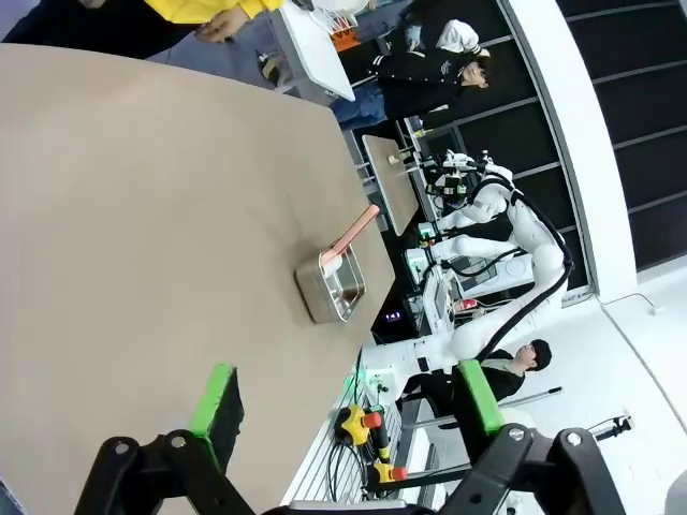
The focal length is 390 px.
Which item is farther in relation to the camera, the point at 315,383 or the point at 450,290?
the point at 450,290

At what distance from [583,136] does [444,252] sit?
10.165 ft

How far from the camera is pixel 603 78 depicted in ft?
11.777

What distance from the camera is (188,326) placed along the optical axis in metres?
0.398

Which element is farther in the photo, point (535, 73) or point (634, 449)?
point (535, 73)

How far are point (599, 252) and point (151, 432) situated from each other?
507.7 centimetres

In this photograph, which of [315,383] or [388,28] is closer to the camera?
[315,383]

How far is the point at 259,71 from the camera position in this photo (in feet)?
10.267

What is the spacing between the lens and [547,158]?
4.309 metres

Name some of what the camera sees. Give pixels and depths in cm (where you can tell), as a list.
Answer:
- table [130,215]: 36.2 cm
- pan [334,288]

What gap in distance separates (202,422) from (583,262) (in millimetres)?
5492

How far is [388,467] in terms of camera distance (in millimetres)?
999

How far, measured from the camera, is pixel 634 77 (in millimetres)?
3431

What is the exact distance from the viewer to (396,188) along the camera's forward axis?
2478 mm

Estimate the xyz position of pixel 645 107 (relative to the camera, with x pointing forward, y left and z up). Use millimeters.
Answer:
(3472, -3742, 1922)

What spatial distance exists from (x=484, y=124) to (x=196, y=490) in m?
5.092

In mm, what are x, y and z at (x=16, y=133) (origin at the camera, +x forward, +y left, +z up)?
(244, 288, 115)

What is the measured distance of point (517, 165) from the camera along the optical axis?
4.480 meters
